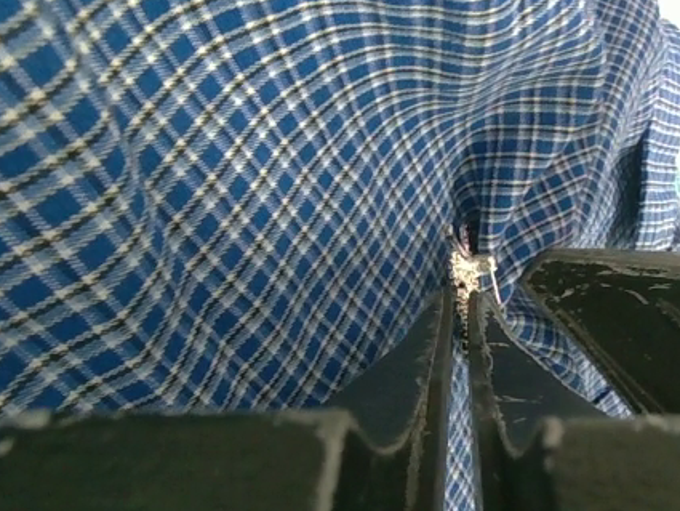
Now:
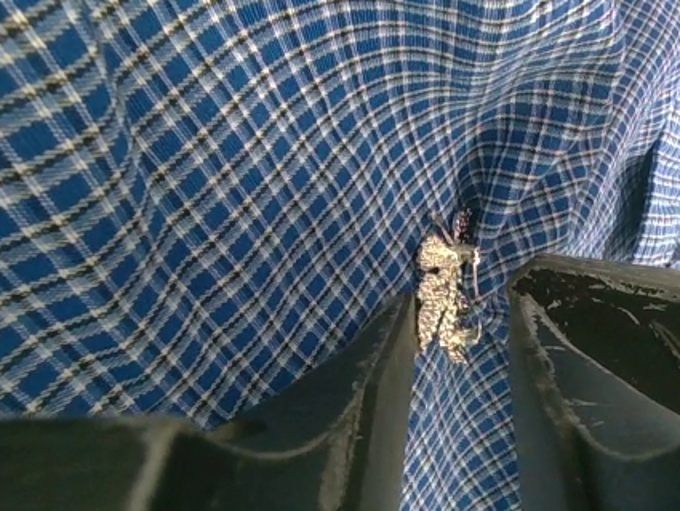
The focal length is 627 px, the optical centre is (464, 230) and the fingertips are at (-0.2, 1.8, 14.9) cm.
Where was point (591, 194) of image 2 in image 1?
[590, 191]
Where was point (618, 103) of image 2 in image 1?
[606, 100]
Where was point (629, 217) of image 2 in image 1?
[627, 206]
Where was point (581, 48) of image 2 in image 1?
[563, 56]
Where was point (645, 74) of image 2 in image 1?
[629, 69]
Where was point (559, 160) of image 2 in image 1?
[555, 162]
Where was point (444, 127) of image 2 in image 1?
[436, 140]
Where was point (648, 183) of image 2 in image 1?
[642, 171]
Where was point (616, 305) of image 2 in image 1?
[624, 288]
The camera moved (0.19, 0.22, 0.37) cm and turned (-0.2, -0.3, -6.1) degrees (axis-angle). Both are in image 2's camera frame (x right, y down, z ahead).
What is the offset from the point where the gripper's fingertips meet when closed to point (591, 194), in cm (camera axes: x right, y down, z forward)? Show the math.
In image 1: (590, 191)
Lens distortion: small
Corrected for the turn = (590, 191) rotated by (0.2, 0.3, 6.1) degrees = (597, 203)
Parallax in y = 203 - 194 = 9 px, too small to triangulate
Depth by eye ~ 18.9 cm
Right of the camera = (x - centre x) * depth / focal length = (591 - 464) * 18.9 / 627 = 3.8 cm
Down from the camera = (y - centre y) * depth / focal length = (194 - 230) * 18.9 / 627 = -1.1 cm
Offset = (right, down, depth) - fingertips = (3.8, -1.1, 18.9) - (-0.2, 1.8, 14.9) = (4.0, -2.9, 4.0) cm
Between the fingers? no
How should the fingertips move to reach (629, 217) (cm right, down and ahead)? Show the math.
In image 1: (627, 206)
Lens distortion: small
Corrected for the turn = (627, 206) rotated by (0.2, 0.3, 6.1) degrees = (632, 221)
Parallax in y = 221 - 217 = 4 px, too small to triangulate
Depth by eye ~ 28.8 cm
Right of the camera = (x - centre x) * depth / focal length = (629 - 464) * 28.8 / 627 = 7.6 cm
Down from the camera = (y - centre y) * depth / focal length = (217 - 230) * 28.8 / 627 = -0.6 cm
Offset = (right, down, depth) - fingertips = (7.6, -0.6, 28.8) - (-0.2, 1.8, 14.9) = (7.8, -2.4, 13.9) cm
Between the fingers? no
